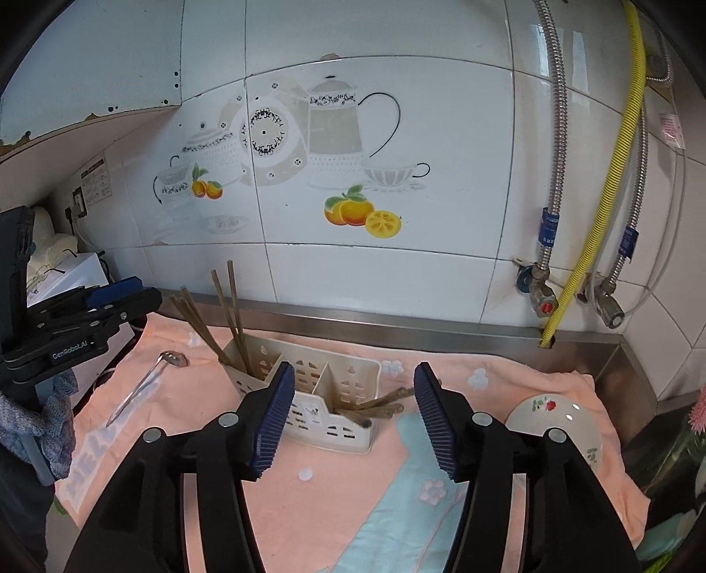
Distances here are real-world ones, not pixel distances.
### Can you measure the spot at (441,108) to the spot at (333,384)? No need to be exact.
36 cm

### Measure the straight-line distance from the spot at (438,278) to the spot at (415,509). No need to be exact.
31 cm

### Which is the far one, the spot at (574,366) or the spot at (440,499)?
the spot at (574,366)

### Q: distance between the spot at (377,344) and the spot at (440,499)? No need to be exact.
25 cm

### The spot at (438,278) or the spot at (441,108): which one is farther away from the camera?
the spot at (438,278)

### Measured from the camera, is the spot at (333,384) farther than the spot at (377,344)?
no

